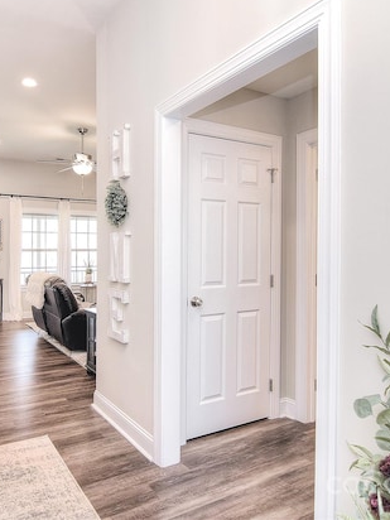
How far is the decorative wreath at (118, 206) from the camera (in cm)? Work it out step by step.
Endpoints: (116, 180), (116, 227)
Actual size ≈ 34.1 cm
Size in the image = 227 − 180 = 47 px
Focal length ≈ 400 px
Depth = focal length × actual size / size in the image = 400 × 34.1 / 47 = 290.2 cm
